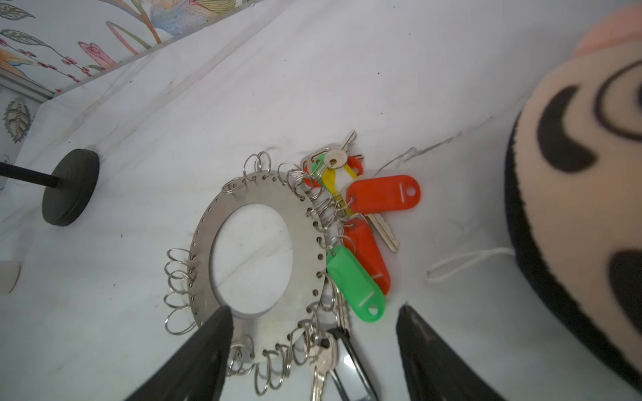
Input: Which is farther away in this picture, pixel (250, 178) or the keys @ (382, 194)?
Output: Pixel (250, 178)
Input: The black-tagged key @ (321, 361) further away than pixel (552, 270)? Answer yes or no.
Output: Yes
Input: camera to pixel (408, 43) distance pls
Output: 7.3 inches
